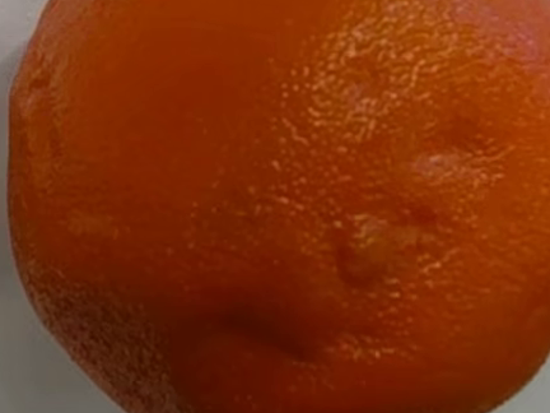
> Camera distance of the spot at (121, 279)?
around 7.9 centimeters
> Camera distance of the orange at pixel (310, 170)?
around 7.5 centimeters
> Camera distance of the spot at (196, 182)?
around 7.6 centimeters
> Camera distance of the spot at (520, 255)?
around 8.3 centimeters
